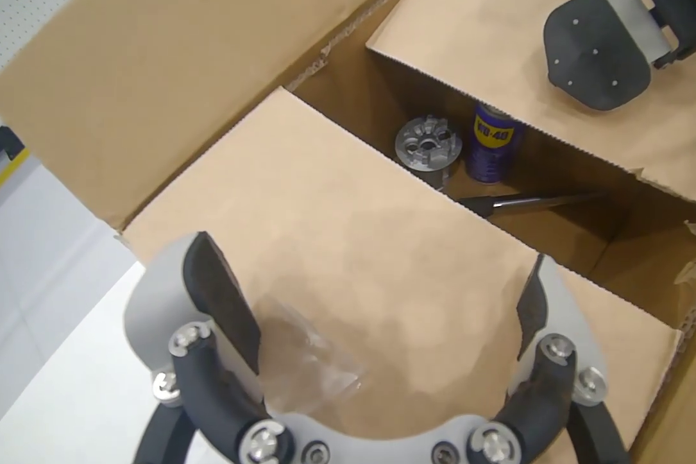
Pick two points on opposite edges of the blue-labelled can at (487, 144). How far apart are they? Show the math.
True span ≈ 3.6 cm
Endpoints: (471, 139), (513, 153)
Apparent span = √((513 - 471)² + (153 - 139)²) = 44 px
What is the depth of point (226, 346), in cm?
8.0
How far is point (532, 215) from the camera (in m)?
0.28
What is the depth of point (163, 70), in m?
0.16
